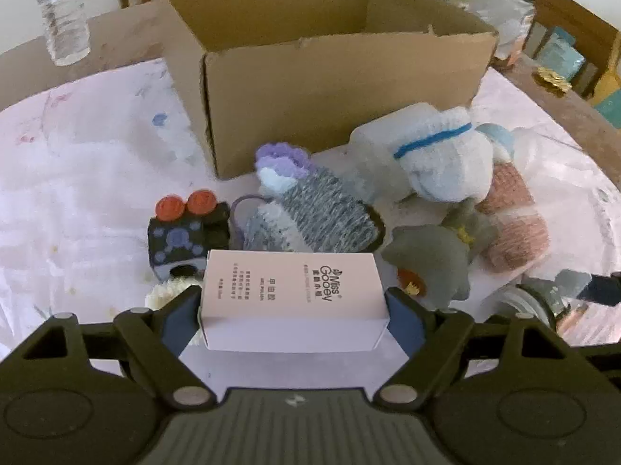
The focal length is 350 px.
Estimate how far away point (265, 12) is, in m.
0.369
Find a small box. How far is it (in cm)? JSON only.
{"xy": [263, 301], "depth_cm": 13.2}
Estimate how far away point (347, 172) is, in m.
0.271
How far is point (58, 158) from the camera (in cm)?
26.1
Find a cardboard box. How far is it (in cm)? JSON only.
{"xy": [300, 56], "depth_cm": 19.9}
